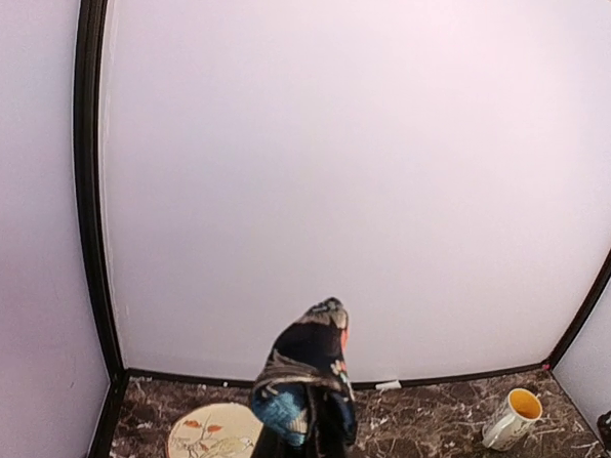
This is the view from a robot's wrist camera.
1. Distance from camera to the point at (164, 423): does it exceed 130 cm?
nope
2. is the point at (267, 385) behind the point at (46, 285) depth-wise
nope
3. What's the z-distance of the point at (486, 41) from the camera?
46.4 cm
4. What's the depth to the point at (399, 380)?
76.0 cm
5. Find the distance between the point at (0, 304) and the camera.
26.9 cm
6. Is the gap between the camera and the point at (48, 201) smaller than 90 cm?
yep
